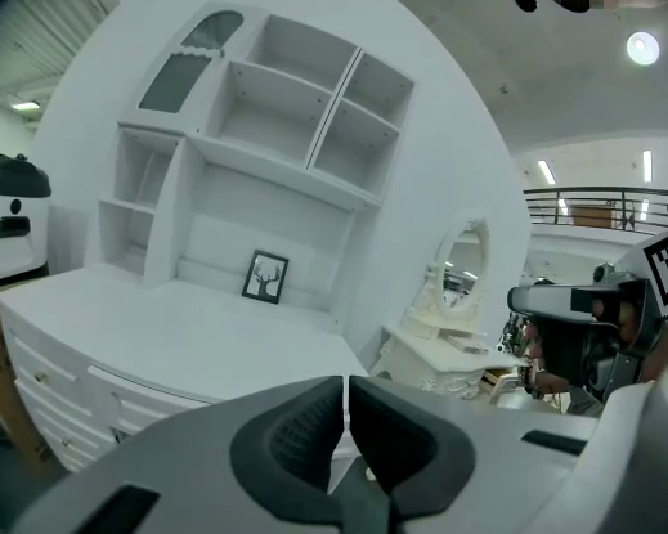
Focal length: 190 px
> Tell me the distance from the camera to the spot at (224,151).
57.6 cm
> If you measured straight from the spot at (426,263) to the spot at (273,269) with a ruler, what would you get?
88.6 cm
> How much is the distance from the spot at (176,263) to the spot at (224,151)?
49.2 cm
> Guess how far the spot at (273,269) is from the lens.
84.9 cm
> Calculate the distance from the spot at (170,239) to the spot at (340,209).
73.1 cm
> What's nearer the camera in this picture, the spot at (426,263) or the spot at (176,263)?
the spot at (176,263)
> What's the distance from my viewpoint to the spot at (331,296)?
93.8 cm
